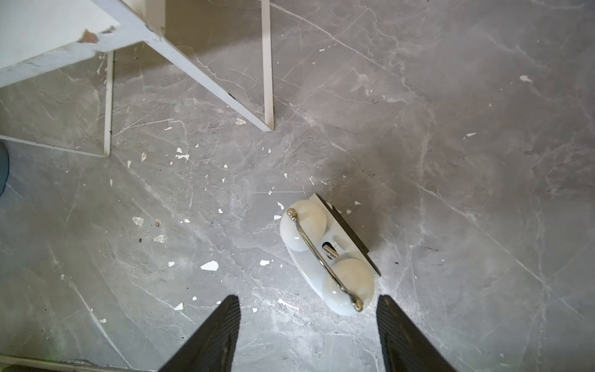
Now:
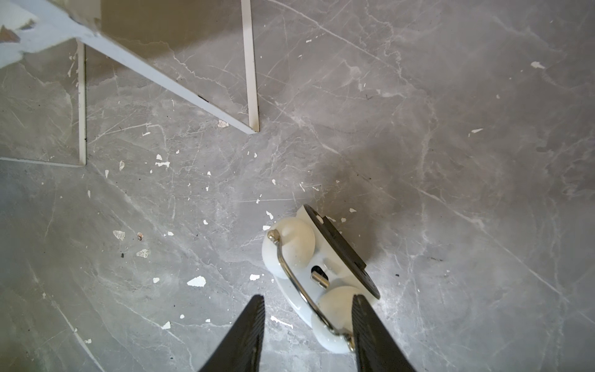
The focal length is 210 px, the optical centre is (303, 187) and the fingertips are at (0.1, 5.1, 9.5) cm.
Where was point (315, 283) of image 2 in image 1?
[326, 254]
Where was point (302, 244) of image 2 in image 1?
[315, 222]
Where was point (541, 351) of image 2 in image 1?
[526, 334]
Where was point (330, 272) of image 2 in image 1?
[339, 247]
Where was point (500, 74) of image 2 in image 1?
[493, 85]
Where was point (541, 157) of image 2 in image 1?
[528, 160]
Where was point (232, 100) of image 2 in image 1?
[250, 101]
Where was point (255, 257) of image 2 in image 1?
[266, 244]
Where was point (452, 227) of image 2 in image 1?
[447, 220]
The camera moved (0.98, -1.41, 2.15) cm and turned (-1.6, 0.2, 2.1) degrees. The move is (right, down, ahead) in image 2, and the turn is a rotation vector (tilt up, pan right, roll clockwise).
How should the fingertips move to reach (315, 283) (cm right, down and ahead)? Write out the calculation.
In image 1: (326, 254)
Lens distortion: small
With the camera's turn undone = (326, 254) rotated by (1.6, -0.2, -2.1) degrees = (327, 247)
Disparity in y = 247 − 283 = -36 px
Pixels from centre = 247 − 187 = 60 px
Depth = (focal length × move down − pixels from centre × move ahead) ÷ disparity = (210 × (-1.41) − 60 × 2.15) ÷ (-36) = (-296.1 − 129) ÷ (-36) = -425.1 ÷ (-36) = 11.8 cm
Right of the camera ≈ 0.6 cm
Down from the camera ≈ 5.1 cm
Offset = (right, down, depth) − fingertips = (0.6, 5.1, 11.8) − (0.1, 5.1, 9.5) = (0.5, 0.0, 2.3) cm
Between the fingers? no
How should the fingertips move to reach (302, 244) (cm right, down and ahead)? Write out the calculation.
In image 1: (315, 222)
Lens distortion: small
With the camera's turn undone = (315, 222) rotated by (1.6, -0.2, -2.1) degrees = (315, 216)
Disparity in y = 216 − 244 = -28 px
Pixels from centre = 216 − 187 = 29 px
Depth = (focal length × move down − pixels from centre × move ahead) ÷ disparity = (210 × (-1.41) − 29 × 2.15) ÷ (-28) = (-296.1 − 62.35) ÷ (-28) = -358.45 ÷ (-28) = 12.8 cm
Right of the camera ≈ -0.1 cm
Down from the camera ≈ 3.2 cm
Offset = (right, down, depth) − fingertips = (-0.1, 3.2, 12.8) − (0.1, 5.1, 9.5) = (-0.2, -1.9, 3.3) cm
Between the fingers? no
